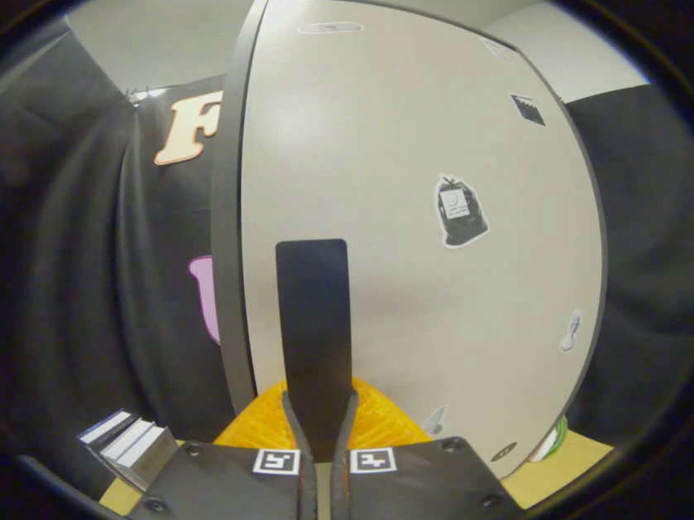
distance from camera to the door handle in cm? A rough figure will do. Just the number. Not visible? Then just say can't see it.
11
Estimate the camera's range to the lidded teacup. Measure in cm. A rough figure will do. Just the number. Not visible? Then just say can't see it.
can't see it
